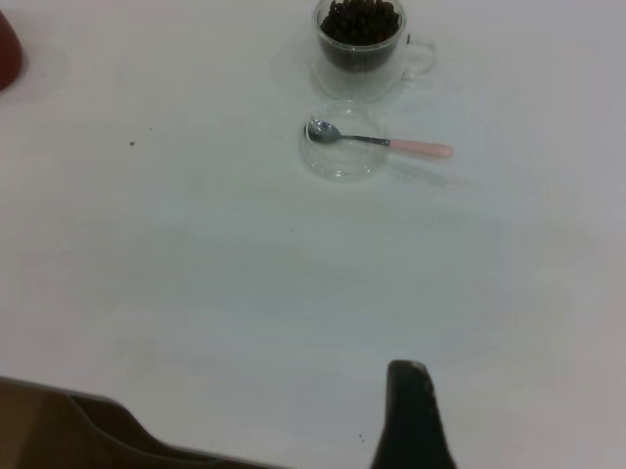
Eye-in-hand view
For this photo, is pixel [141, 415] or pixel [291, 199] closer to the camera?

pixel [141, 415]

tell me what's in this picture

a pale tabletop with a clear glass mug of dark beans or pellets, a small clear dish with a pink-handled spoon across it, part of a reddish object at the left edge, and dark gripper parts at the bottom.

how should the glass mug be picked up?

grip it gently and keep it upright so the glass doesn't break and nothing spills out.

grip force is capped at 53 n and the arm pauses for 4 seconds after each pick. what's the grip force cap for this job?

53 n

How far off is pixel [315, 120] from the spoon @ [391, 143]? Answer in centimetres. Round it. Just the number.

8

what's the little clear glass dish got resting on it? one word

spoon

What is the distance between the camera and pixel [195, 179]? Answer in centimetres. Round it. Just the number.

58

